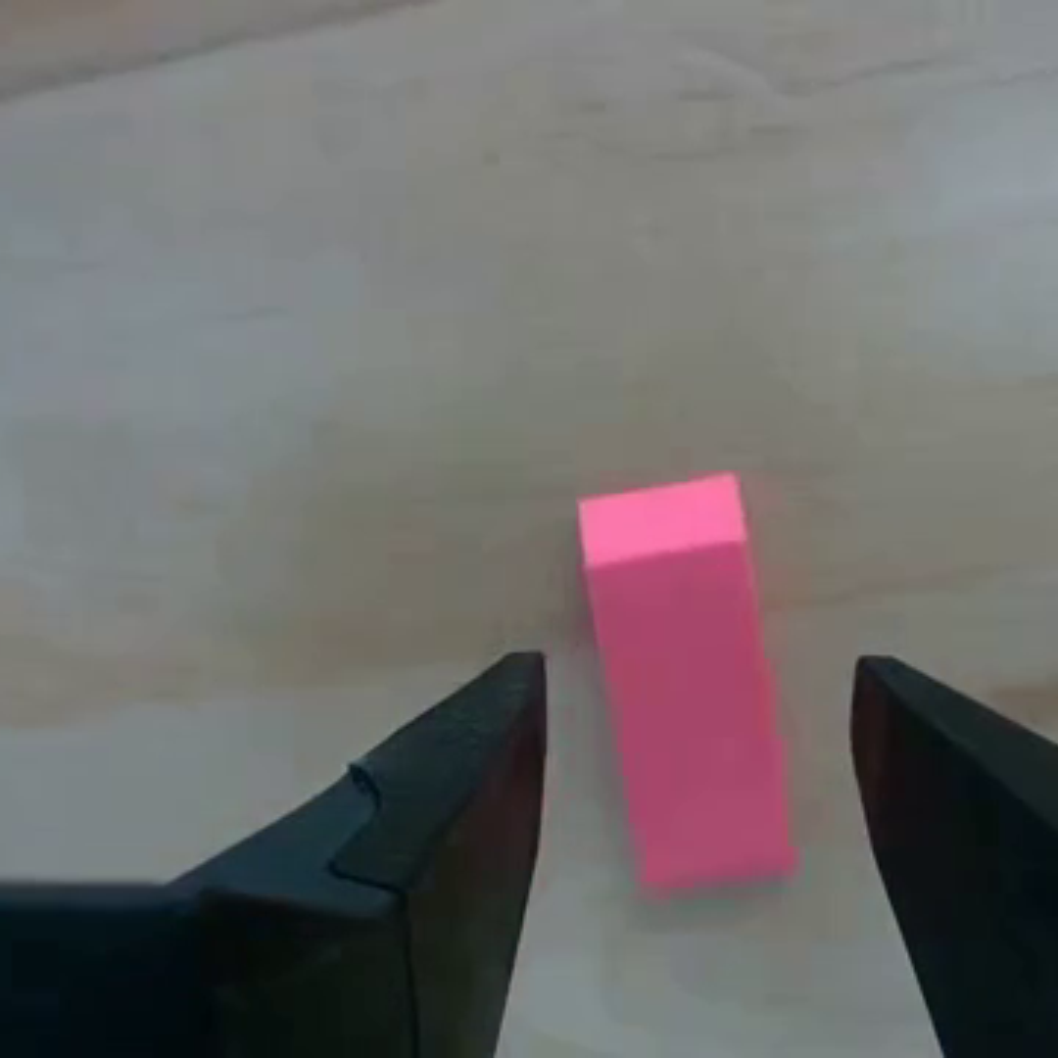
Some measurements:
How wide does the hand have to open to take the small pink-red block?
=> 2.0 cm
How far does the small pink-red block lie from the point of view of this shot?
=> 11.2 cm
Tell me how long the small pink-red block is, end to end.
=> 5.0 cm
